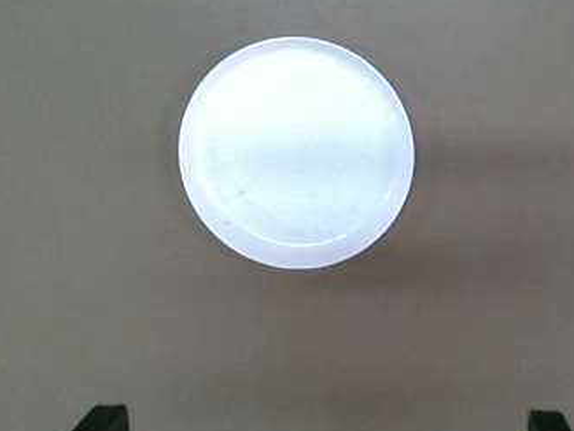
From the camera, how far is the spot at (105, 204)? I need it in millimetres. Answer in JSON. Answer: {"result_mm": 583}
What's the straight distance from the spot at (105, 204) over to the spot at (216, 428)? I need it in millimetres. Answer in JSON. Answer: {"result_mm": 219}
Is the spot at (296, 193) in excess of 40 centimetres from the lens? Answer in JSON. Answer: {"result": true}
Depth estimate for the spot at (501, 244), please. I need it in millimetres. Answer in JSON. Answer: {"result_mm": 543}
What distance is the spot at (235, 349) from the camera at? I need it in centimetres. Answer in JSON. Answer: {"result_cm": 60.0}
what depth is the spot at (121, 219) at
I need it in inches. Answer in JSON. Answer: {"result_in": 23.0}
